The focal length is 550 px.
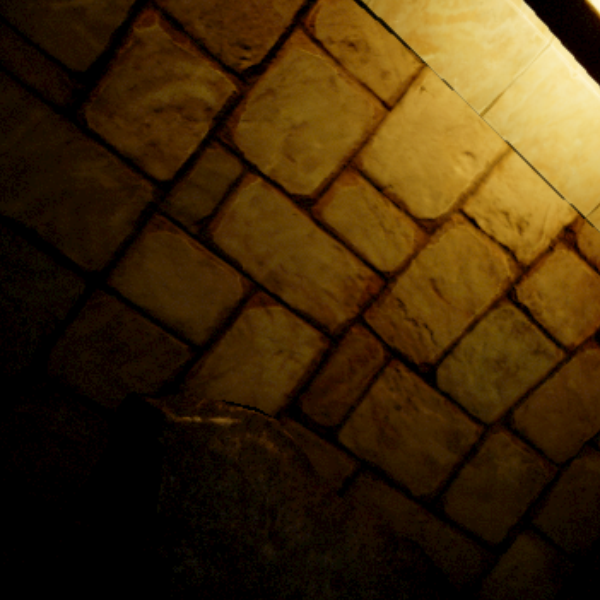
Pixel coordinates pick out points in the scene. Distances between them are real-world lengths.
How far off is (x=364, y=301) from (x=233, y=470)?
3.30ft

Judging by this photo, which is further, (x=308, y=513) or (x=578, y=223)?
(x=308, y=513)

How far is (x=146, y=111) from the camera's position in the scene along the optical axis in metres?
2.29

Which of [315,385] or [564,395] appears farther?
[564,395]

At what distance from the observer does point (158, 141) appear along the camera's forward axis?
234cm

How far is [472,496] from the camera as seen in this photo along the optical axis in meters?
3.00

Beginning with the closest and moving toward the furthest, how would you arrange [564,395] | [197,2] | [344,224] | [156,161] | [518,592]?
[197,2] < [156,161] < [344,224] < [564,395] < [518,592]

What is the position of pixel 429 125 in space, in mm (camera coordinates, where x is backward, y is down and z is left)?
(-2363, -770, -573)

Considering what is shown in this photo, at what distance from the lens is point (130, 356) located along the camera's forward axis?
252 cm

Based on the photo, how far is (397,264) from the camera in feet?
8.48

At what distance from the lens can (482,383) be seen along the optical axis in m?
2.85

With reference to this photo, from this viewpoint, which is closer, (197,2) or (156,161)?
(197,2)

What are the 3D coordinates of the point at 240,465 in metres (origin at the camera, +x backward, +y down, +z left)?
(-2.61, 0.77, 0.28)

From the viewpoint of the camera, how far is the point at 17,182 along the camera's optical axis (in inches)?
89.8

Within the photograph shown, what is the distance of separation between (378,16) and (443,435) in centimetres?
204

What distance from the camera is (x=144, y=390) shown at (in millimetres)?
2559

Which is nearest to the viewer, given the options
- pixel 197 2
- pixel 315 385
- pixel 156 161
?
pixel 197 2

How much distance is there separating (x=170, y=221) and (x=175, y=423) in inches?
35.5

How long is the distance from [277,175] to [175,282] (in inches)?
26.3

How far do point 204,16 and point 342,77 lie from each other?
0.61 meters

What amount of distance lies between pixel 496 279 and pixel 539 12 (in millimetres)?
1181

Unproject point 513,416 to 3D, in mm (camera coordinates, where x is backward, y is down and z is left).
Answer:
(-2930, 619, -1143)

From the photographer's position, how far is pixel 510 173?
97.0 inches
